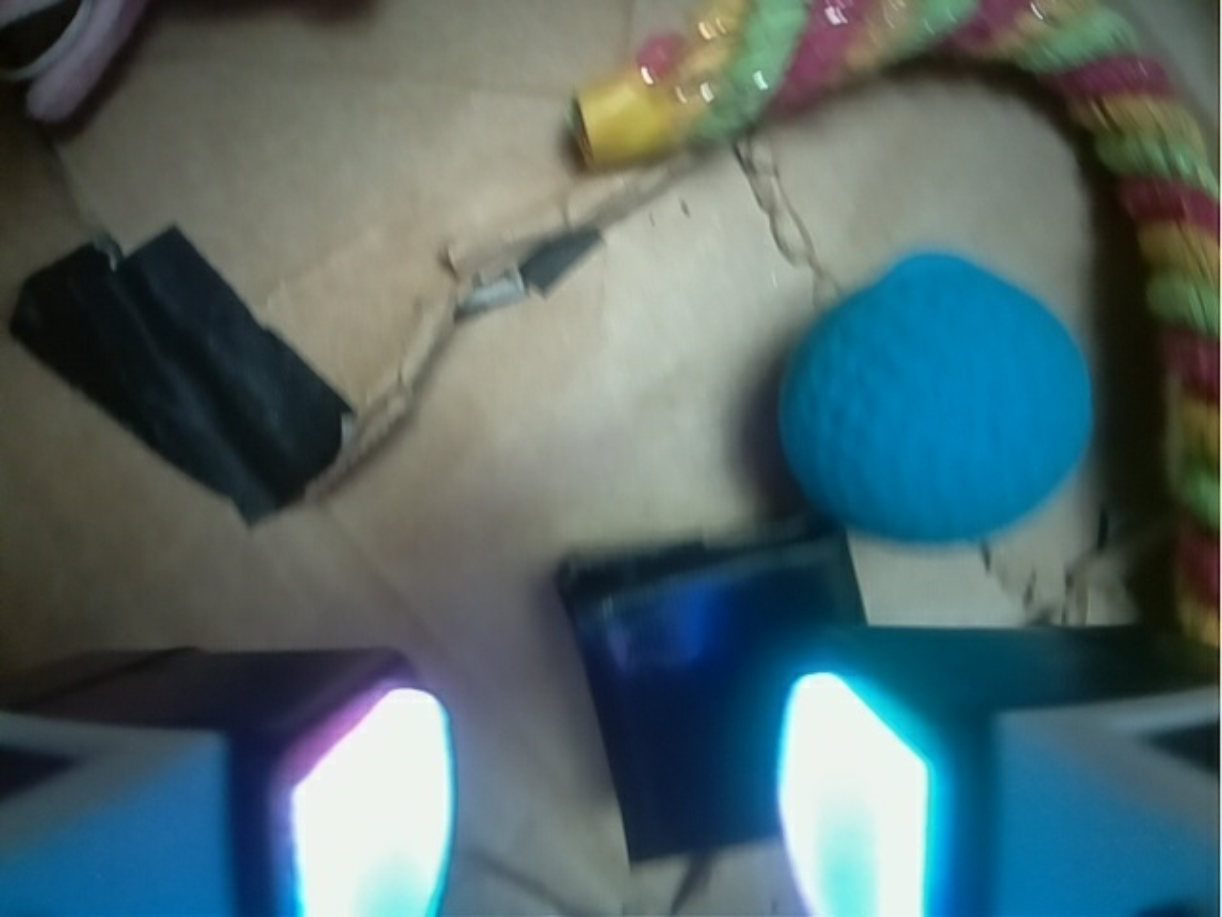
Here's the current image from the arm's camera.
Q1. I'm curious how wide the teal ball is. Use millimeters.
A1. 40

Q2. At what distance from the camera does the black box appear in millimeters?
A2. 88

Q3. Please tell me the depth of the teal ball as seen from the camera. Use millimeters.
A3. 75

